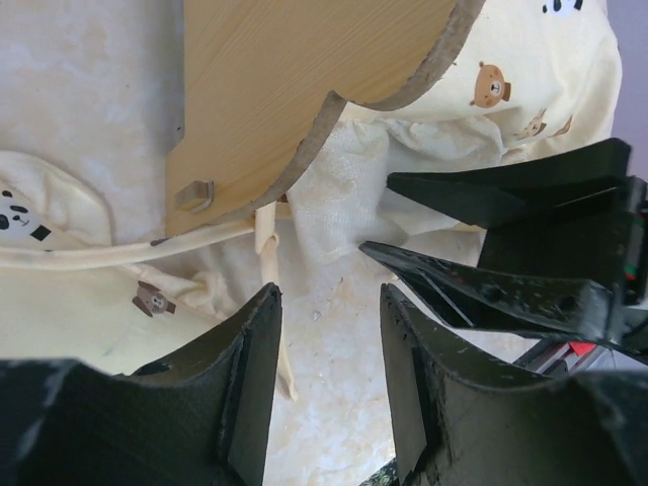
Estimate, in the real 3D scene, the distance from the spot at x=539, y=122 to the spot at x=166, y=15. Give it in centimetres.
29.9
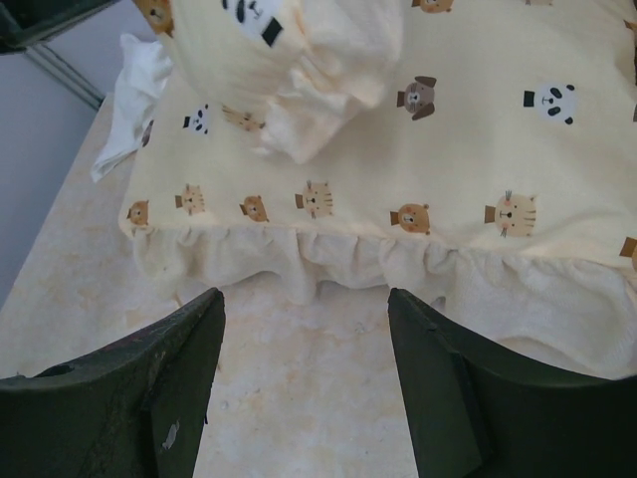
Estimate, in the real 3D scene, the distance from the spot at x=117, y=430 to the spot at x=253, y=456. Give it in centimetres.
37.0
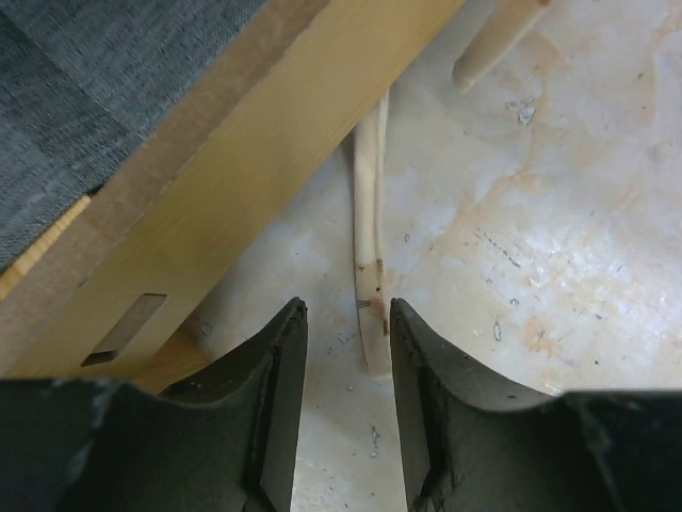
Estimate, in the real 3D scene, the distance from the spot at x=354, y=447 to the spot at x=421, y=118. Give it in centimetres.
13.2
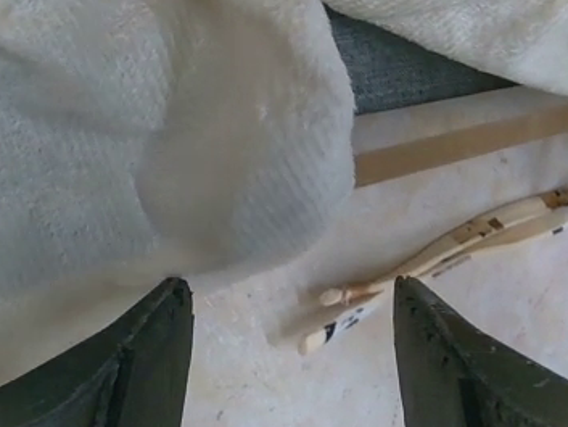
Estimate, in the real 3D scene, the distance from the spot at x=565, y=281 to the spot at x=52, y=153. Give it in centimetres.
30.1
